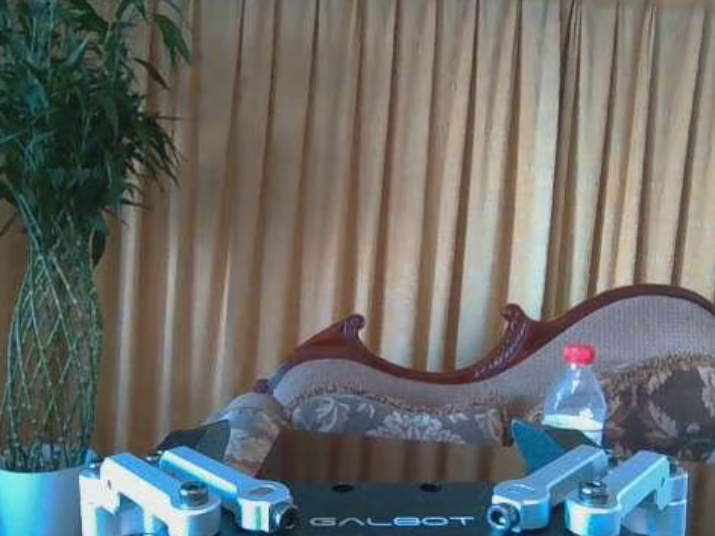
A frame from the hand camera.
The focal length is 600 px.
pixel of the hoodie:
Not found.
